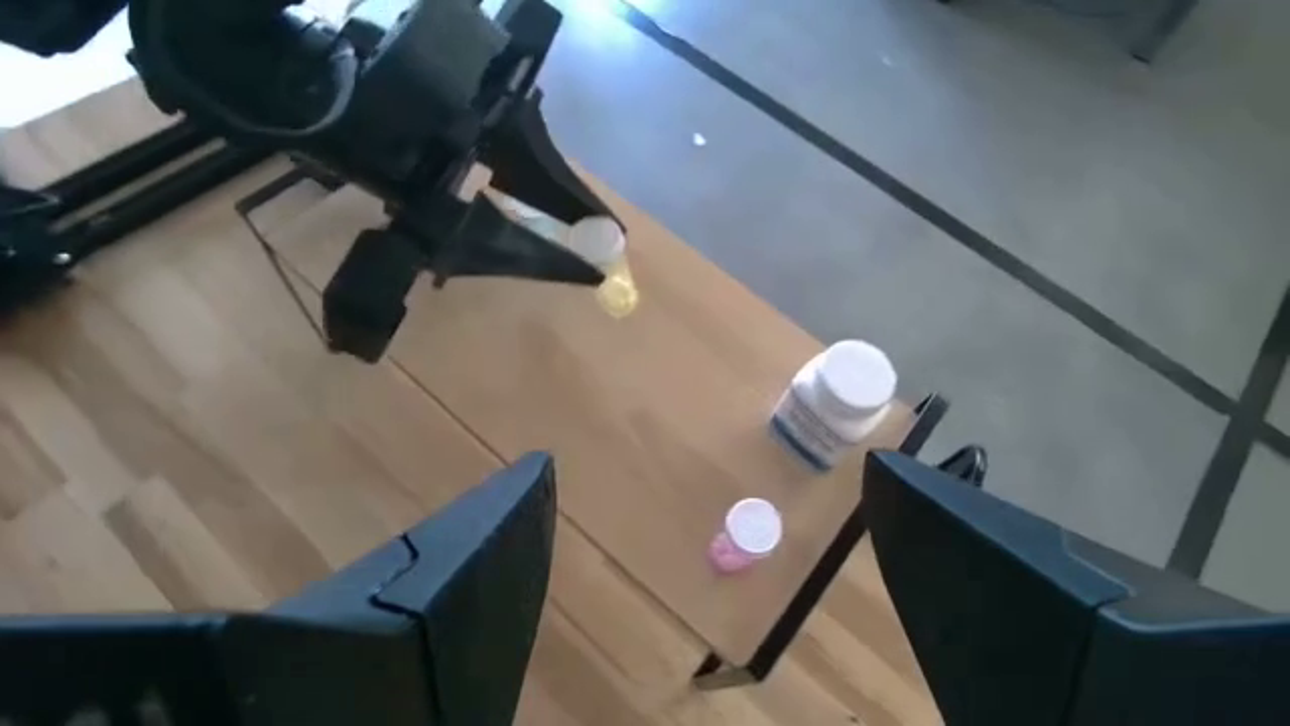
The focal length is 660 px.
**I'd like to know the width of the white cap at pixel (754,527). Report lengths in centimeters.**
2.6 centimeters.

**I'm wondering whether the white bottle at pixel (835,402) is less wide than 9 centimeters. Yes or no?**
Yes.

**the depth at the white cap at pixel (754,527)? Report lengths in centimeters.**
31.1 centimeters.

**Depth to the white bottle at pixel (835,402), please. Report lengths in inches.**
12.9 inches.

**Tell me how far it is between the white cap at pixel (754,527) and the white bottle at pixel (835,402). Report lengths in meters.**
0.074 meters.

